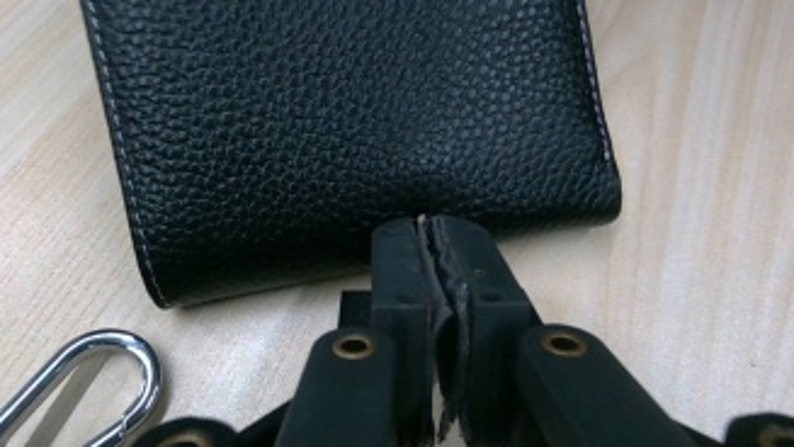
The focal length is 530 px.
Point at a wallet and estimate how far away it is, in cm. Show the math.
Position in the image: (350, 81)
Edges: (109, 122), (585, 28)
Size in pixels = sqrt((585 - 109)^2 + (122 - 28)^2) = 485 px
Physical size: about 10.1 cm
Depth = focal length * physical size / size in pixels = 530 * 10.1 / 485 = 11.0 cm
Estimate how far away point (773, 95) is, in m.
0.133
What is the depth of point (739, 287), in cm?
11.1
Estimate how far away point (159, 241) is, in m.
0.102
